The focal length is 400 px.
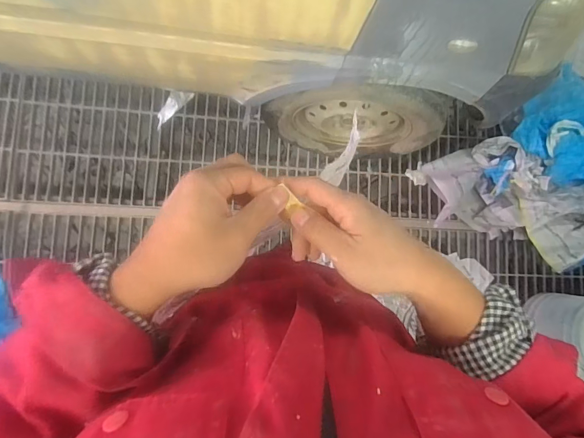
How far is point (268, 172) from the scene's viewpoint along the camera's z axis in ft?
5.188

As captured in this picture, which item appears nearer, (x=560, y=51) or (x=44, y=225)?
(x=560, y=51)

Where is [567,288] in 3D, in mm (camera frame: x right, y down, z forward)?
(1137, 288, 1616)

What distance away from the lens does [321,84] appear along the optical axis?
3.139 feet

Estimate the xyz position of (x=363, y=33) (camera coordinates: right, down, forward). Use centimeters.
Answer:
(13.5, -34.9, 75.4)

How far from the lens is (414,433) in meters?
0.234

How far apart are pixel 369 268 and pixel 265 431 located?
15.6cm

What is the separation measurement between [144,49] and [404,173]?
107.0cm

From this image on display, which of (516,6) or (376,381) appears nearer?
(376,381)

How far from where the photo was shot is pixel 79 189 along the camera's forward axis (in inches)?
58.17

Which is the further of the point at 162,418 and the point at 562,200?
the point at 562,200

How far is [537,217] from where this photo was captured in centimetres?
145.3

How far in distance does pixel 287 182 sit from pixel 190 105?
1.262 m

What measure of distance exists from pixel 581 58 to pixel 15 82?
2234mm

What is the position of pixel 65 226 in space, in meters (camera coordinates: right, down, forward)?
(-0.793, 0.028, 1.453)

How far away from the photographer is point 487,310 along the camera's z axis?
0.342 metres

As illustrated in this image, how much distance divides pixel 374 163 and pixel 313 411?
56.63 inches

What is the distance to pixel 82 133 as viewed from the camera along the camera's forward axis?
150.0 centimetres

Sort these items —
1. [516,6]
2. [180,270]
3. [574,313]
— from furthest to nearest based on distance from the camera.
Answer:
[574,313]
[516,6]
[180,270]

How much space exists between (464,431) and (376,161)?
4.689ft

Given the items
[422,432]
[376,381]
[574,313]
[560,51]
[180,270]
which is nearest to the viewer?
[422,432]

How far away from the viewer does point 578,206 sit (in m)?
1.407

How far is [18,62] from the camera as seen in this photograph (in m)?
0.910
